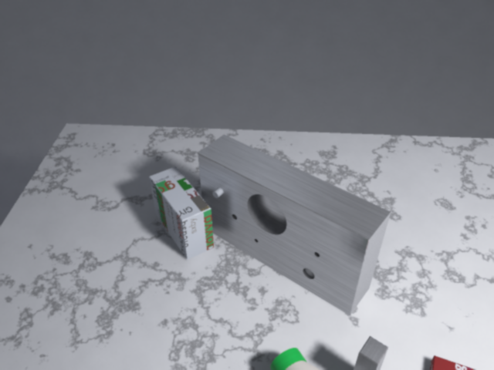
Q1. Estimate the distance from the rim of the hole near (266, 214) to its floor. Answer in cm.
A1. approx. 1.5 centimeters

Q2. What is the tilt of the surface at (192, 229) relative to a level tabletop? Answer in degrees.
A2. approx. 90 deg

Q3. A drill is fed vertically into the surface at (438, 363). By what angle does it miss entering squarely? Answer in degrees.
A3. approx. 0 deg

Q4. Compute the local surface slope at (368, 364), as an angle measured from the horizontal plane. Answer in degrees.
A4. approx. 89 deg

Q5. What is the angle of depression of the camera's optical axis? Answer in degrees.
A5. approx. 41 deg

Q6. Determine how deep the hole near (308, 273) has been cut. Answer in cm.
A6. approx. 0.4 centimeters

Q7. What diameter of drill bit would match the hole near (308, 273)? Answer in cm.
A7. approx. 1.4 centimeters

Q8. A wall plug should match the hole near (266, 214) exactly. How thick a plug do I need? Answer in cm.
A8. approx. 5.0 centimeters

